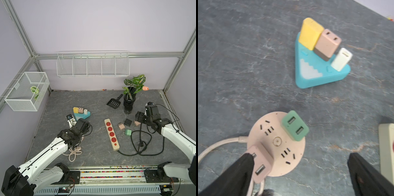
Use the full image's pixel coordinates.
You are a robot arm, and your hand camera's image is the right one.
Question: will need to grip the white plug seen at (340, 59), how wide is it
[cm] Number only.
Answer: 2.7

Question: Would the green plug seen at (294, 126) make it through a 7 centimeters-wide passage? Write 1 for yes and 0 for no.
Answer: 1

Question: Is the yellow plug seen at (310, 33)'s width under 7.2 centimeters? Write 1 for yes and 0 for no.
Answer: 1

